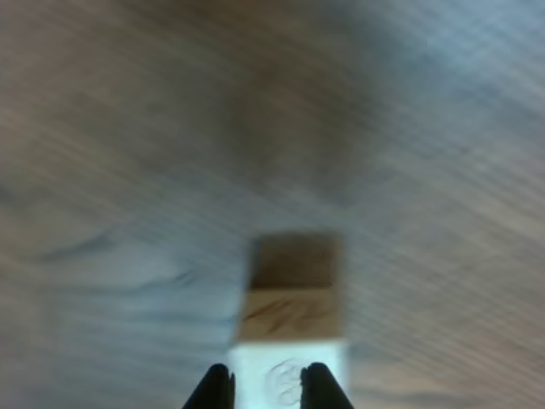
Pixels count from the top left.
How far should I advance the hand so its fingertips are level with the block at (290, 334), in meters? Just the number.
0.027
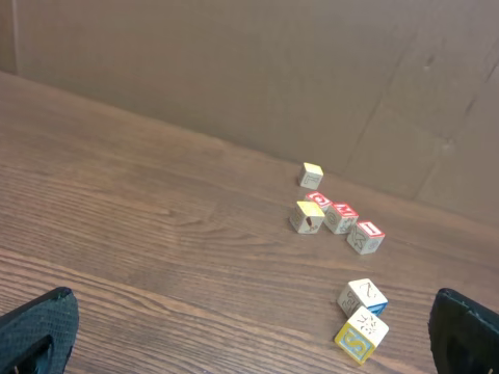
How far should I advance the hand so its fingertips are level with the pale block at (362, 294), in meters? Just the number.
0.176
